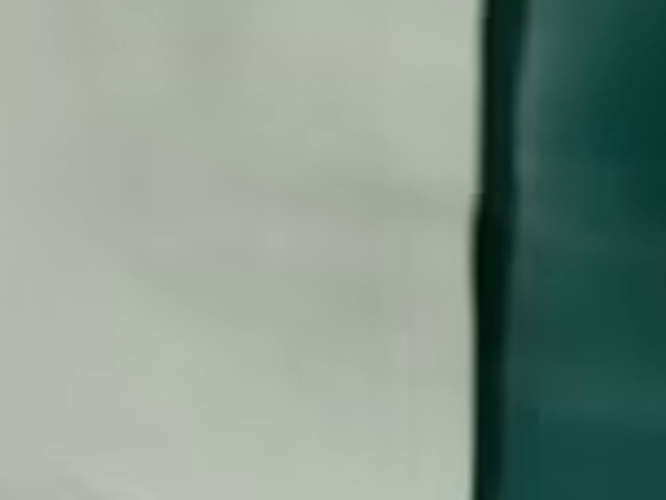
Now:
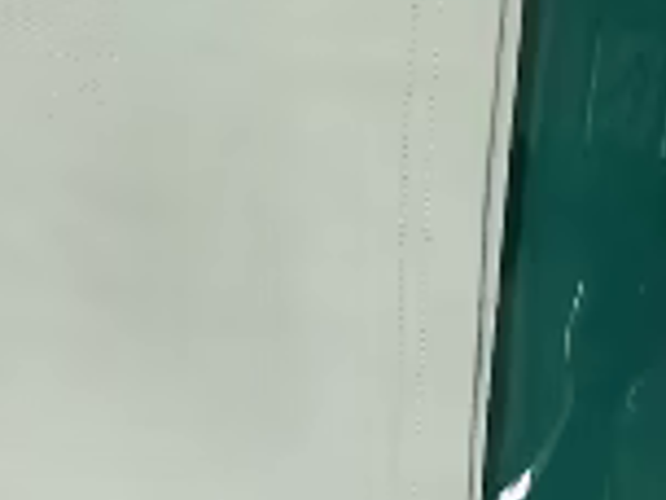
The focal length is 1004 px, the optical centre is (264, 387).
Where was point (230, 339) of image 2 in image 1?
[215, 127]
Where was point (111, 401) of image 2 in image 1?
[102, 227]
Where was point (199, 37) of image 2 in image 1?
out of view
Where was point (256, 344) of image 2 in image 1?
[248, 128]
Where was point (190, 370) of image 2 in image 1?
[179, 175]
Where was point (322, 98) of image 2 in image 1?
out of view
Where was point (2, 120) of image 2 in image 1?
out of view
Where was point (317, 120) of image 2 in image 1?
out of view
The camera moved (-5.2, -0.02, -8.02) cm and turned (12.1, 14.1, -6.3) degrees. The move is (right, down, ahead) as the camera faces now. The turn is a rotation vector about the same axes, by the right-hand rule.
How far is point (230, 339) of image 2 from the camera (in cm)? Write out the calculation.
Match in image 1: (215, 127)
Lens distortion: small
With the camera's turn undone = (215, 127) rotated by (-12.1, -14.1, 6.3) degrees = (-17, 322)
Parallax in x = -17 - 230 = -247 px
Pixels from centre = -17 - 264 = -281 px
Depth = (focal length · move right - pixels from centre · move ahead) / parallax = (1004 · (-5.2) - (-281) · (-8.02)) / (-247) = (-5220.8 - 2253.62) / (-247) = -7474.42 / (-247) = 30.3 cm
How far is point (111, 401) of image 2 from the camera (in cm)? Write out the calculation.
Match in image 1: (102, 227)
Lens distortion: small
With the camera's turn undone = (102, 227) rotated by (-12.1, -14.1, 6.3) degrees = (-156, 405)
Parallax in x = -156 - 111 = -267 px
Pixels from centre = -156 - 264 = -420 px
Depth = (focal length · move right - pixels from centre · move ahead) / parallax = (1004 · (-5.2) - (-420) · (-8.02)) / (-267) = (-5220.8 - 3368.4) / (-267) = -8589.2 / (-267) = 32.2 cm
